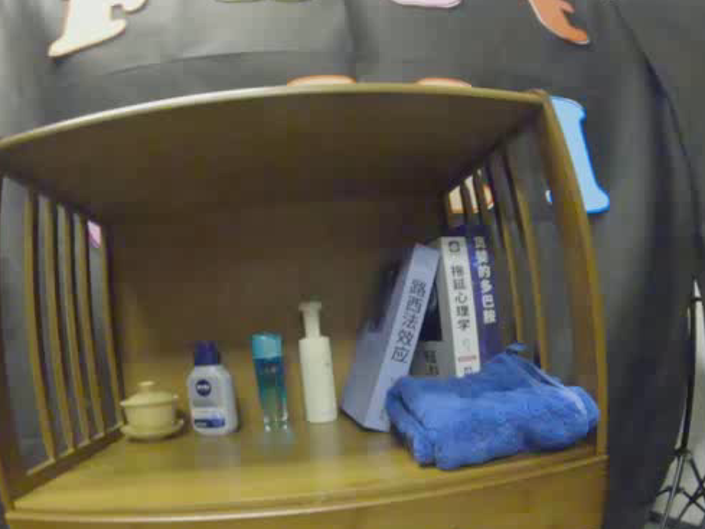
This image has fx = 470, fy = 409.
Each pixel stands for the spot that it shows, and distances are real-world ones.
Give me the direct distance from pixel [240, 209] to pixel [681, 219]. 99.4cm
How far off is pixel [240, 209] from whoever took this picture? 72.3cm
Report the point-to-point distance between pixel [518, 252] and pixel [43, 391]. 55.7cm
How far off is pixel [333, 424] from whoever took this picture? 58.7cm
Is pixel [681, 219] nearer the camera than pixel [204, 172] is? no
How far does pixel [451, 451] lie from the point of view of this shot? 34.6cm
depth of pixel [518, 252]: 54.1cm
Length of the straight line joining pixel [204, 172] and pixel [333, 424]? 40.7cm
